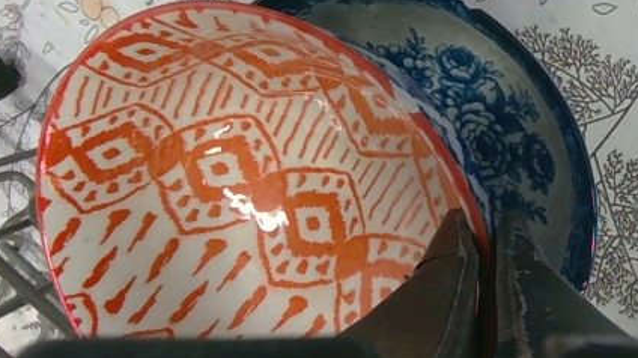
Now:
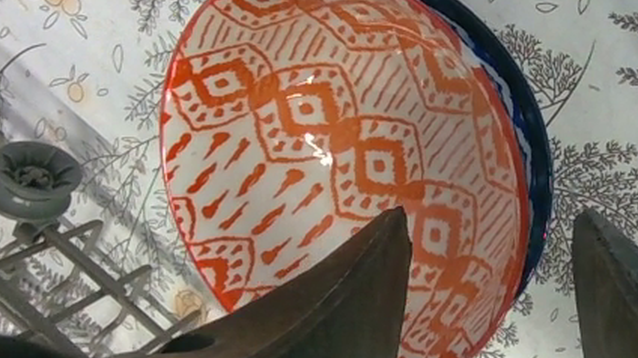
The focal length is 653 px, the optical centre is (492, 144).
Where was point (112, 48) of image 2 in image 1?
hidden
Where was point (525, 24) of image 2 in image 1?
[581, 28]
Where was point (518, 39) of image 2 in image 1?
[573, 44]
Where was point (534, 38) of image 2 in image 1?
[592, 42]
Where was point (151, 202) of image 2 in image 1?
hidden
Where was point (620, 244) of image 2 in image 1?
on the gripper
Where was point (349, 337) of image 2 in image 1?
on the gripper
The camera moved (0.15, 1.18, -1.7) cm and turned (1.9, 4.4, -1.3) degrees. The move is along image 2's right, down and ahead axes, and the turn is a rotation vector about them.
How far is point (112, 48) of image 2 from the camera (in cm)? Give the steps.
Match in image 1: hidden, so can't triangulate
Depth ~ 26.4 cm
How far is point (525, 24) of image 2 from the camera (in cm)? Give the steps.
Match in image 1: (581, 28)
Lens distortion: small
Without the rotation = (581, 28) rotated by (-1.9, -4.4, 1.3) degrees = (532, 52)
Parallax in y = 52 - 24 = 28 px
Pixels from centre = 52 - 144 = -92 px
Depth = (focal length * move down - pixels from centre * move ahead) / parallax = (653 * 1.18 - (-92) * (-1.7)) / 28 = (770.54 - 156.4) / 28 = 614.14 / 28 = 21.9 cm
